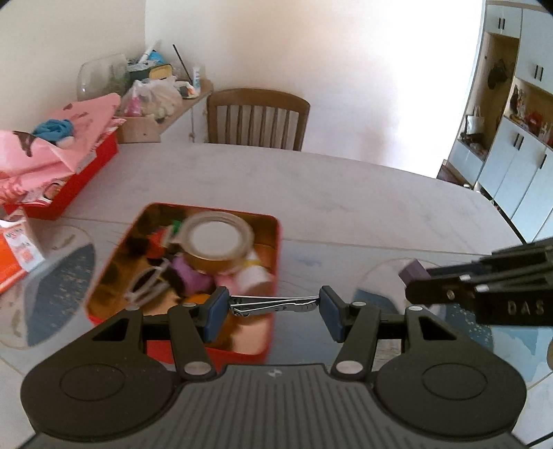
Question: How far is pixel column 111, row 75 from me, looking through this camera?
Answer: ~24.0 in.

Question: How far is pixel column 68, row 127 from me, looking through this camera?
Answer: ~13.5 in.

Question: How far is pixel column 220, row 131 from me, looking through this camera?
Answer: ~44.2 in.

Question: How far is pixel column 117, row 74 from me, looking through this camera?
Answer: ~24.8 in.

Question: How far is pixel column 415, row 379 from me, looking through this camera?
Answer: ~1.9 in.

